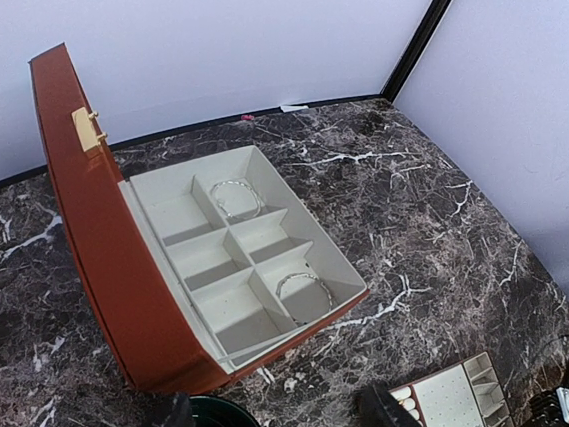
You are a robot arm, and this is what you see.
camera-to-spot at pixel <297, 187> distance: 496 mm
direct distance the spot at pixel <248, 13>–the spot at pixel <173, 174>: 262 mm
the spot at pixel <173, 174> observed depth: 379 mm
